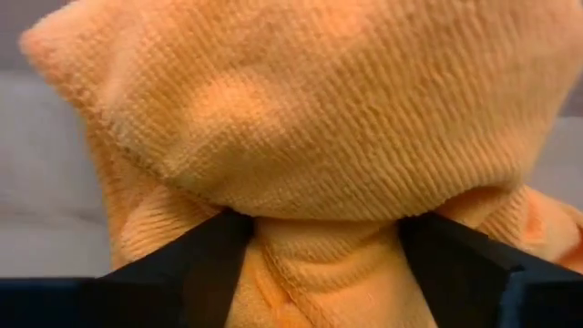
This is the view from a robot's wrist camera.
To aim the TCP right at the fuzzy yellow towel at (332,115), is that up or down in the image? -> up
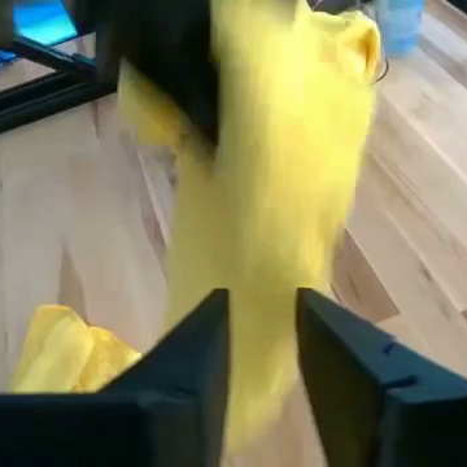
To aim the TCP right at the yellow towel at (265,200), is that up or down in the image? -> up
